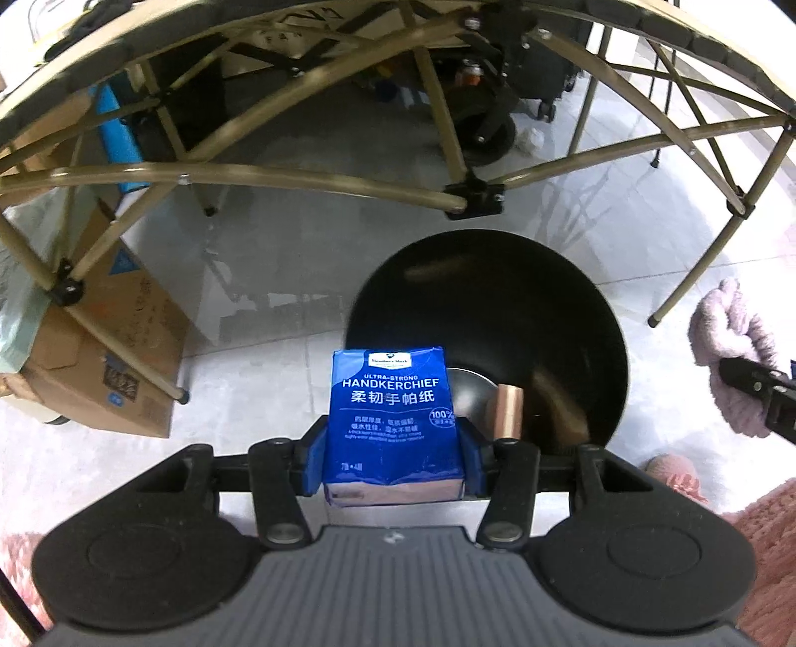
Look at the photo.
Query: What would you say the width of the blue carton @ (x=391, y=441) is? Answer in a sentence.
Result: I'd estimate 4.7 centimeters.
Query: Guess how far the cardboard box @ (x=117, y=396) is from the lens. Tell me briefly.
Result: Around 37.6 centimeters.
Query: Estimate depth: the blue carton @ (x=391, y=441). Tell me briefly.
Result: Around 12.8 centimeters.
